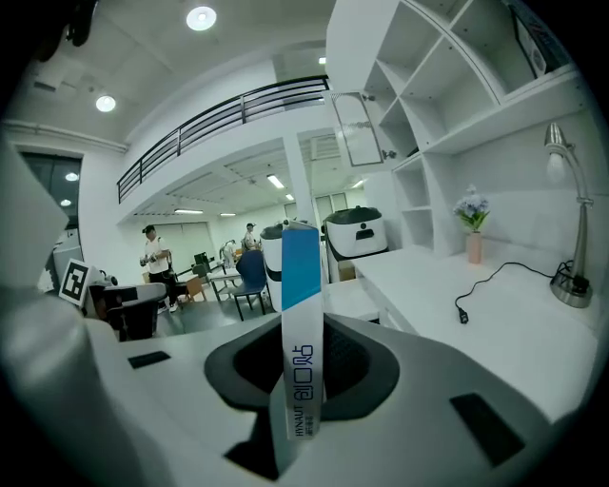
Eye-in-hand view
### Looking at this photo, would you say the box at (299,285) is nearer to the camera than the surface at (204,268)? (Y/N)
Y

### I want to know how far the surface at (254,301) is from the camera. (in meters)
2.089 m

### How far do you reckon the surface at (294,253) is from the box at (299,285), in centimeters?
2.1 cm

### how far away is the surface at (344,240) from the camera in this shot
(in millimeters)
1202 mm

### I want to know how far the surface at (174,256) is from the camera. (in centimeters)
441.2 cm

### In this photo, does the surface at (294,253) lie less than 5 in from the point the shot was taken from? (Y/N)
Y

